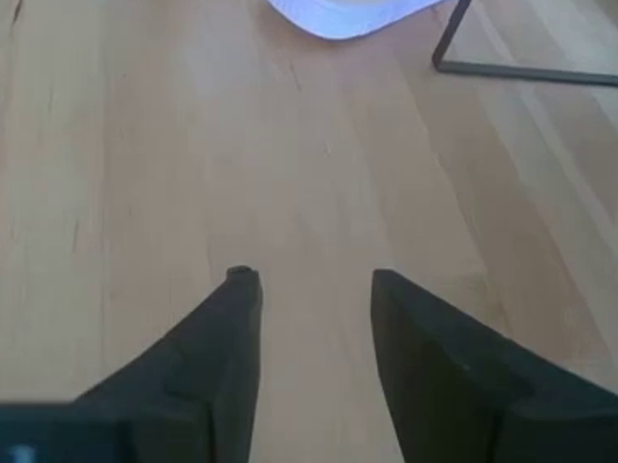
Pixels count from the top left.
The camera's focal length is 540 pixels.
The range from the camera to the surface at (0, 10) is 30.1 centimetres.
The range from the camera to the surface at (529, 137) is 34.4 centimetres.
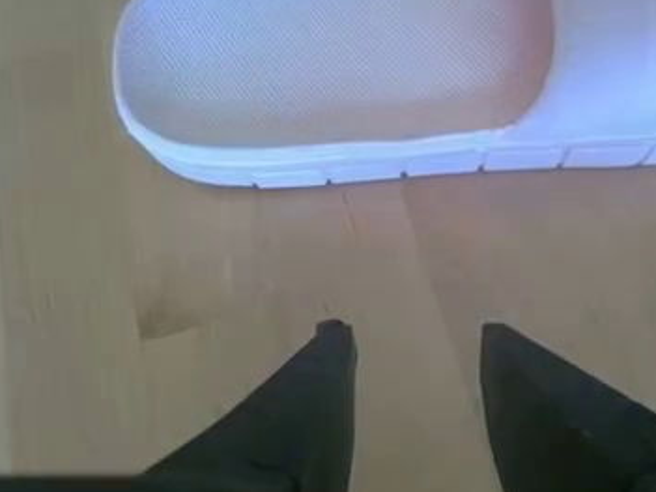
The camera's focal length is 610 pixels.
The range from the camera to the surface at (296, 453) is 6.3 centimetres.
The range from the camera to the surface at (417, 158) is 18.6 centimetres.
